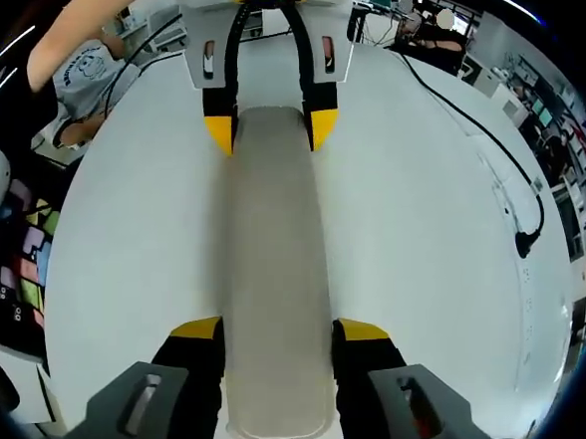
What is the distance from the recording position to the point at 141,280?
121 mm

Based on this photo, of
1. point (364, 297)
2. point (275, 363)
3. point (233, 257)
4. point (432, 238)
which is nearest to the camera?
point (275, 363)

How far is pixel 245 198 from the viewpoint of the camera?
0.12m

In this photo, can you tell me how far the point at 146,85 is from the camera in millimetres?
251

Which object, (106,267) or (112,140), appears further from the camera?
(112,140)

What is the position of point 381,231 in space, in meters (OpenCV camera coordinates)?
(0.067, 0.009, 0.149)

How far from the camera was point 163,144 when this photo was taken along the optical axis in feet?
0.59

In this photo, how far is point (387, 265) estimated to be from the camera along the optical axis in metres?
0.14

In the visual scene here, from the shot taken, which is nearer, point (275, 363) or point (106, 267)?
point (275, 363)

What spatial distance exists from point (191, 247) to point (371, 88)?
0.30 m

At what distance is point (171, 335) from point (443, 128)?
14.33 inches

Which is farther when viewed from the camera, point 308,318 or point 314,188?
point 314,188

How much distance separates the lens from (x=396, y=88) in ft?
0.85

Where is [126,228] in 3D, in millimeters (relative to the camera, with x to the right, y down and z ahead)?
(-141, 6, 137)

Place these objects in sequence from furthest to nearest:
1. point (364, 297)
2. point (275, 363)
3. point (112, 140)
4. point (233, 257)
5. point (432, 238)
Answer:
1. point (112, 140)
2. point (432, 238)
3. point (364, 297)
4. point (233, 257)
5. point (275, 363)

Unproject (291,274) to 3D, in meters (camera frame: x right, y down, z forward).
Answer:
(-0.001, 0.027, 0.102)

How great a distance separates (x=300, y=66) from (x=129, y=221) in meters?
0.18

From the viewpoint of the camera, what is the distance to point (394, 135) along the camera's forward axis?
20.0 cm

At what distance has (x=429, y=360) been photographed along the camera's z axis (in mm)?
106

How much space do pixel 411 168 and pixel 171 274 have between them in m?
0.23

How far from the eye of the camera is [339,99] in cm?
22.3

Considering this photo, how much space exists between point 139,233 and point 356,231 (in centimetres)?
17.0

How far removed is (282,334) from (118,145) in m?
0.27
